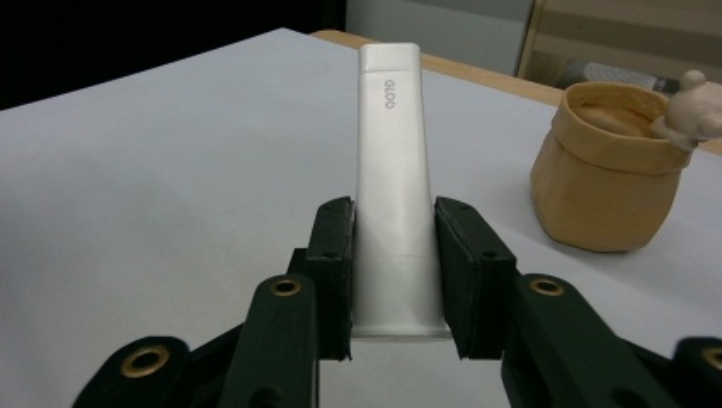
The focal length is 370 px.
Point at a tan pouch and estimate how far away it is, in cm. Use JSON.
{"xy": [605, 170], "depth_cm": 19.4}
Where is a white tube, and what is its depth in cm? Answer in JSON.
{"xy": [397, 272], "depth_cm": 7.6}
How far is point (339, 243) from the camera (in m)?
0.066
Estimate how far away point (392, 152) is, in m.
0.087
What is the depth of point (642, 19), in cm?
110.3
